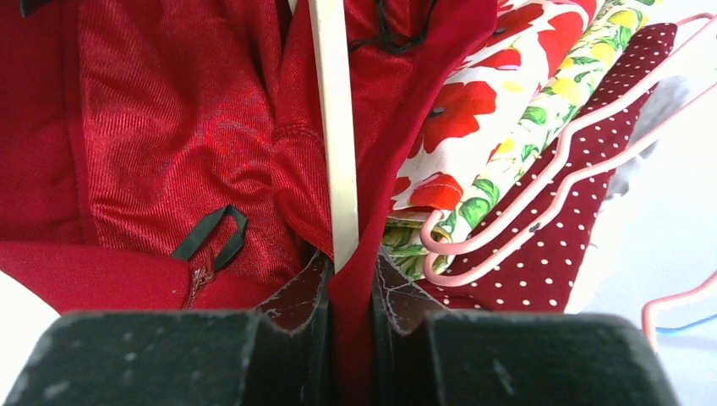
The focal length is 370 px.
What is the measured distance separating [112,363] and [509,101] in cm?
19.7

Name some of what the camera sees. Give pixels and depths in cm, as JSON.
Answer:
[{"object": "skirt fabric", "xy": [169, 127], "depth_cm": 13.8}]

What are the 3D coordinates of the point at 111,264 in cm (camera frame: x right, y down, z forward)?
(-8.2, 2.0, 12.1)

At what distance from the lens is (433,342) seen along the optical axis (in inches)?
1.29

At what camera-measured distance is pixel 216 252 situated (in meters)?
0.137

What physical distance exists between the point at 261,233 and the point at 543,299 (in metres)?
0.155

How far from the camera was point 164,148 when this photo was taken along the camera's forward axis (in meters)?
0.136

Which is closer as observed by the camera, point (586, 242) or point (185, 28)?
point (185, 28)

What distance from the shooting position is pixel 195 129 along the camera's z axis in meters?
0.140

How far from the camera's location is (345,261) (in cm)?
9.1

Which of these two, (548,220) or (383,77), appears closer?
(383,77)

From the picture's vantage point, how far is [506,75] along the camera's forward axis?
194mm

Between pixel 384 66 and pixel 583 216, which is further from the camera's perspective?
pixel 583 216

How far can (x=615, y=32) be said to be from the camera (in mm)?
268

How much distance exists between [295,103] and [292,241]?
0.052 meters

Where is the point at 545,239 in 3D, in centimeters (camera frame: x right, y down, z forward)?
(11.2, 2.1, 21.5)

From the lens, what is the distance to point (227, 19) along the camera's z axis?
0.464ft

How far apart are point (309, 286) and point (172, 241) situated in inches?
2.77
